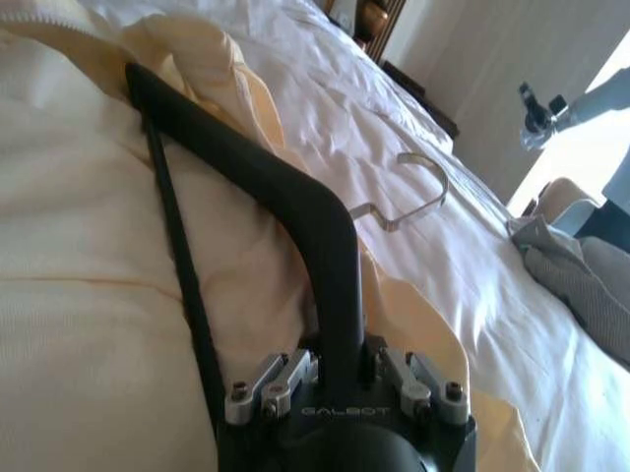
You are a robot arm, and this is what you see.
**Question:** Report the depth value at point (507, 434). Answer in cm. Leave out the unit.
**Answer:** 21.1

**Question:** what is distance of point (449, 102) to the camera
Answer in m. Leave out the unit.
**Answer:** 2.999

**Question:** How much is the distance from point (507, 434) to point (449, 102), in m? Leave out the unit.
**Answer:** 3.189

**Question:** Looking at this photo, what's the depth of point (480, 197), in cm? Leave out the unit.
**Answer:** 100.9

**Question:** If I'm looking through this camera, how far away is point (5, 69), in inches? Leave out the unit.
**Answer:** 6.9

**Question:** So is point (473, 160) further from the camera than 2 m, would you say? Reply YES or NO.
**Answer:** YES.

